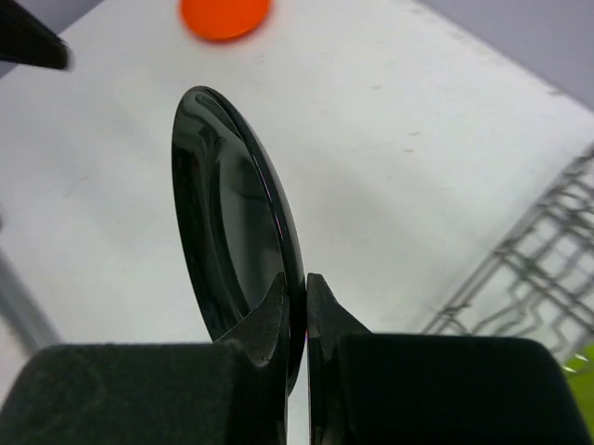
The Euclidean distance from the orange plate at pixel column 225, row 17 to the surface at column 574, row 222 measures 567 mm.
Seen from the camera, the surface at column 535, row 76 lies at a depth of 495 mm.
The surface at column 523, row 400 sits 31 mm from the camera.
The depth of the orange plate at pixel column 225, row 17 is 567 mm.
The surface at column 561, row 244 appears at a camera distance of 427 mm.
